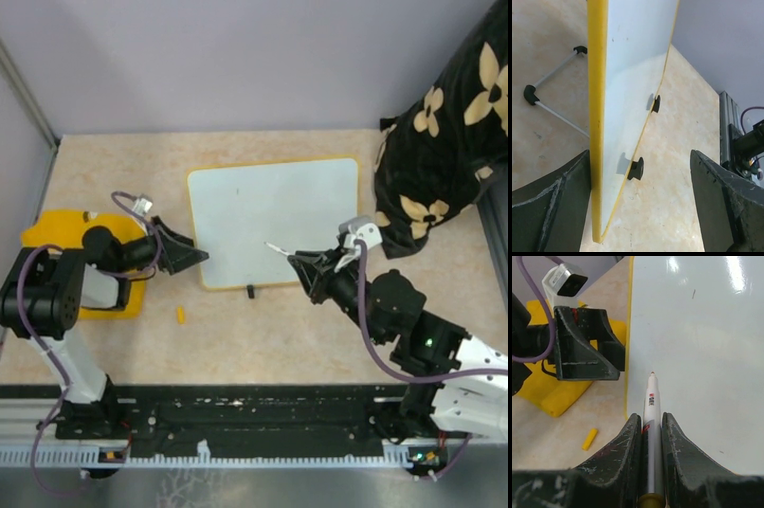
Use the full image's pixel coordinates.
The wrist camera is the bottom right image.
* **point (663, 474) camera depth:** 106mm
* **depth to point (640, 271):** 363mm
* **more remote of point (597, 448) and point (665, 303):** point (597, 448)
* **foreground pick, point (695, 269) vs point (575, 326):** point (695, 269)
